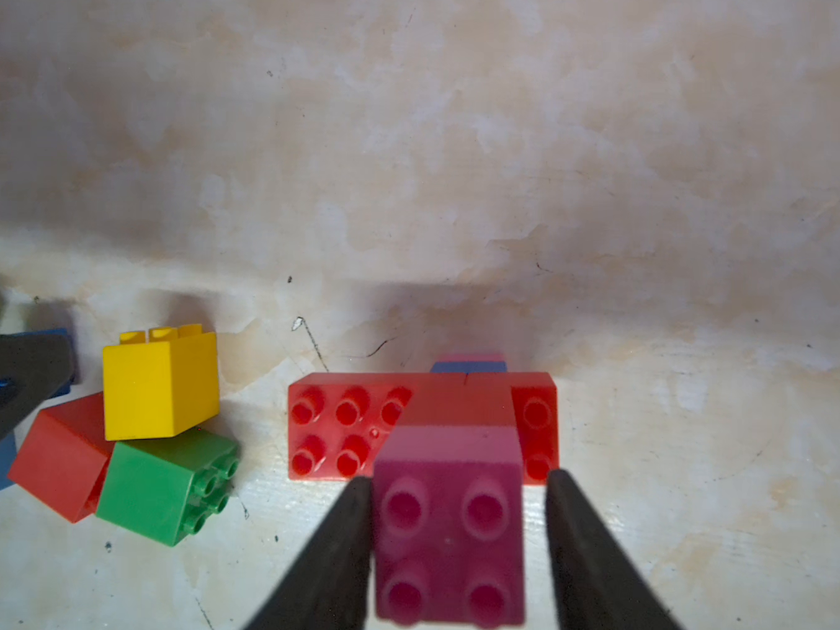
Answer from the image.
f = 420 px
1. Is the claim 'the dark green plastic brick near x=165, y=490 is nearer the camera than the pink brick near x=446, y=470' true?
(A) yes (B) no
(B)
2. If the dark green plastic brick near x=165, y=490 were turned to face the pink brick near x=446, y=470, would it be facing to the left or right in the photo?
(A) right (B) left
(A)
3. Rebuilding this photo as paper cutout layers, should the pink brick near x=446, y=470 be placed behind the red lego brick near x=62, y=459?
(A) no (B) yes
(A)
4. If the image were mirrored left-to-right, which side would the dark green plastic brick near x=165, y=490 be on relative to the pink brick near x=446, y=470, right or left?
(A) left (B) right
(B)
